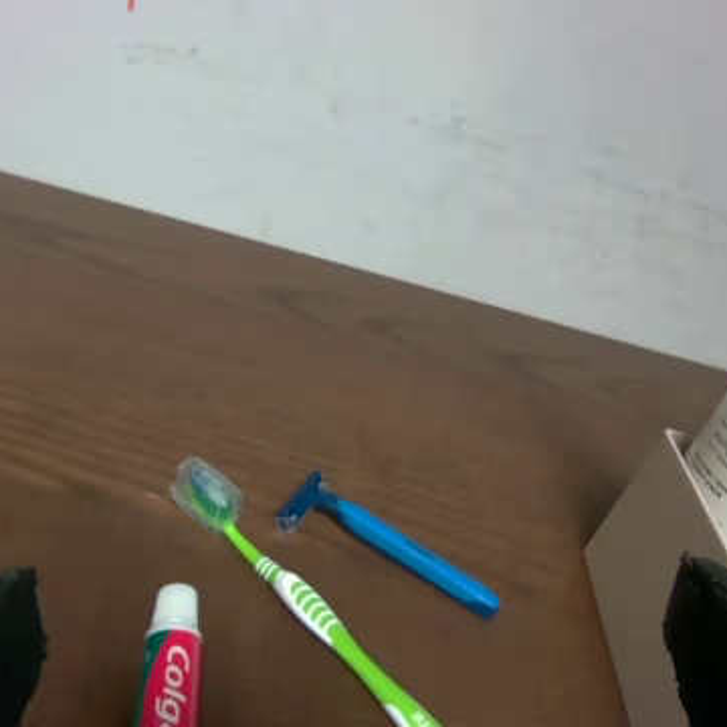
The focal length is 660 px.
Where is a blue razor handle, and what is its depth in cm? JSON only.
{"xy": [388, 542], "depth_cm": 32.3}
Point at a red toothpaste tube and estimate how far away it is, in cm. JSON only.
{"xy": [172, 639], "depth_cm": 23.9}
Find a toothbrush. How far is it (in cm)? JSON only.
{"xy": [204, 493], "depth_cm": 31.5}
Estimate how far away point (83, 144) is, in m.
0.57
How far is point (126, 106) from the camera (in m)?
0.56
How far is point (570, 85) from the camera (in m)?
0.53
